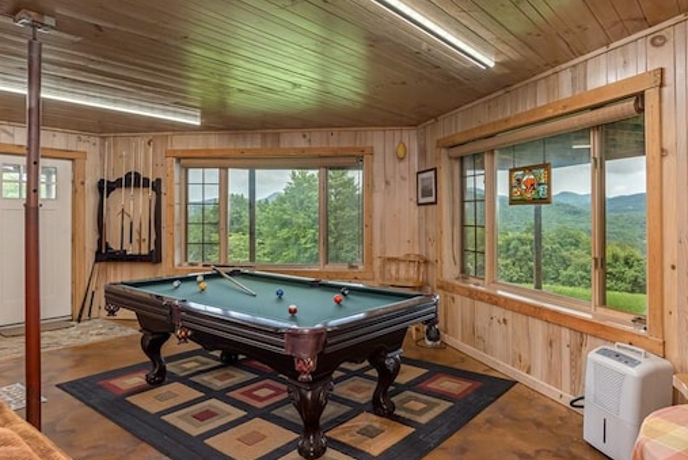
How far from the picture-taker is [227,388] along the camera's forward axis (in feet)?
11.5

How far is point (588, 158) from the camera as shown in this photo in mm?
3108

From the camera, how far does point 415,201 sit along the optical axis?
5012 mm

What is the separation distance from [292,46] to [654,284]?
8.54 feet

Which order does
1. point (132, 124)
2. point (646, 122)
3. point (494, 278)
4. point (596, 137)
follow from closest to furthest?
point (646, 122), point (596, 137), point (494, 278), point (132, 124)

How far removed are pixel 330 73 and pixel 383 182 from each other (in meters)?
2.02

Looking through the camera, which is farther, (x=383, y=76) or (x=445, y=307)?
(x=445, y=307)

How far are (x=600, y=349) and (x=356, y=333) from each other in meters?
1.47

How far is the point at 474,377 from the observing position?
11.7 feet

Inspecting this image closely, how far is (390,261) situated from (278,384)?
1976mm

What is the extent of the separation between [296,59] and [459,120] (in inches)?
75.8

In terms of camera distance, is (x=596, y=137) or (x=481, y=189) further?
(x=481, y=189)

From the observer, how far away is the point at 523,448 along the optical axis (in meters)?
2.51

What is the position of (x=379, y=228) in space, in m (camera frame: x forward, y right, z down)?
(5.18, 0.42, -0.02)

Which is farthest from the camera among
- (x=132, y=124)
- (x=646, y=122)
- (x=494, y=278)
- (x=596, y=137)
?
(x=132, y=124)

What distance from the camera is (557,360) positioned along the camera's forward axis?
10.3ft

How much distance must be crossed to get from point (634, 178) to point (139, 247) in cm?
536

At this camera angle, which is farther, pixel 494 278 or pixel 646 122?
pixel 494 278

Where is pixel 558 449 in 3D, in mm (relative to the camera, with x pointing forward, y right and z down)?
(2474, 1218, 1244)

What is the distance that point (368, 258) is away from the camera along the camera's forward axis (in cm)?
519

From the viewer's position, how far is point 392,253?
5143 millimetres

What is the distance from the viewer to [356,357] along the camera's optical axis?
8.74 feet

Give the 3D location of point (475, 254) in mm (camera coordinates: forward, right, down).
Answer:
(4388, 1331, 244)
